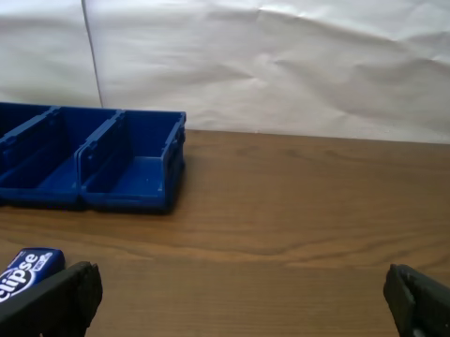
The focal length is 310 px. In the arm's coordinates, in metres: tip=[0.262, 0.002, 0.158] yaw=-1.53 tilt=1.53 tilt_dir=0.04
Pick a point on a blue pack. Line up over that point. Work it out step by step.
Blue pack: pixel (37, 262)
Going straight down, the gripper lands: below the image
Gap right in the image ≈ -0.181 m
Gap up in the image ≈ 0.119 m
Image right, in the arm's axes = (cos(yaw), sin(yaw)) = (cos(-1.53), sin(-1.53)) = (0.041, -0.999)
Image up, in the arm's axes = (-sin(yaw), cos(yaw)) = (0.999, 0.041)
Move = gap right × image right + gap up × image up = -0.181 × (0.041, -0.999) + 0.119 × (0.999, 0.041) = (0.111, 0.186) m
Goal = tip + move = (0.262, 0.002) + (0.111, 0.186) = (0.373, 0.188) m
Distance to move = √(0.111² + 0.186²) = 0.217 m
Lined up already (within 0.02 m)? 0.217 ≥ 0.02, so no
